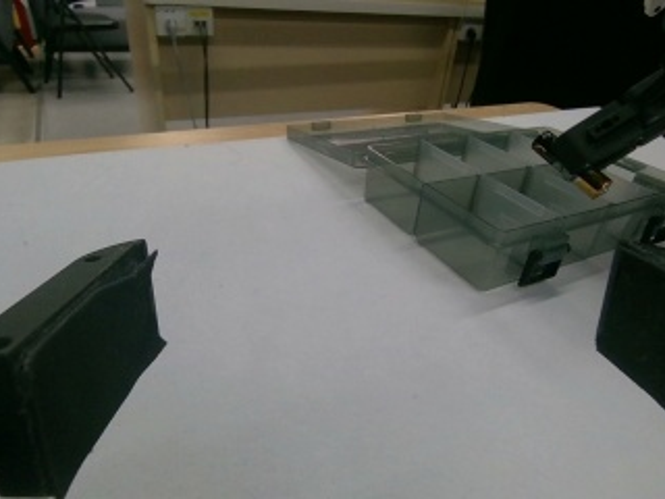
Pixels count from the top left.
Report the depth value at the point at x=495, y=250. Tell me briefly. The depth is 23.9 centimetres.
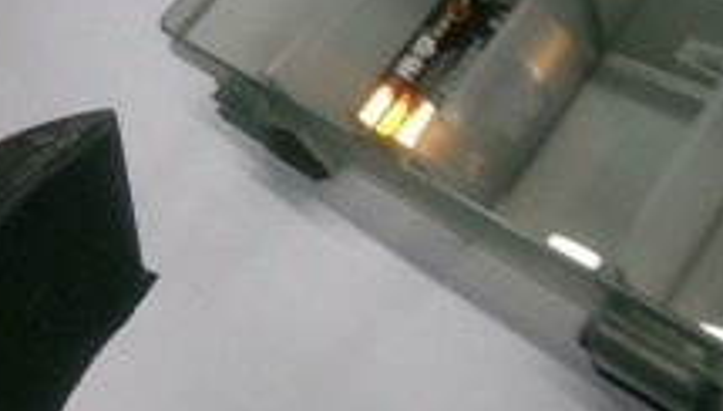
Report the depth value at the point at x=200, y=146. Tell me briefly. The depth is 23.8 centimetres.
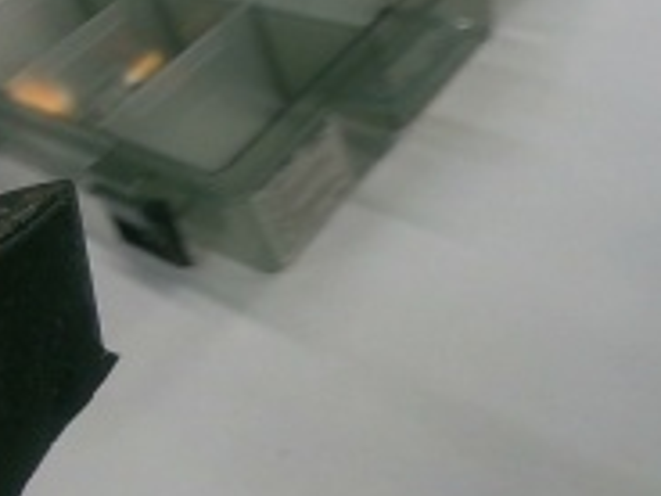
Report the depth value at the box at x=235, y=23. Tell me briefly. The depth is 23.9 centimetres.
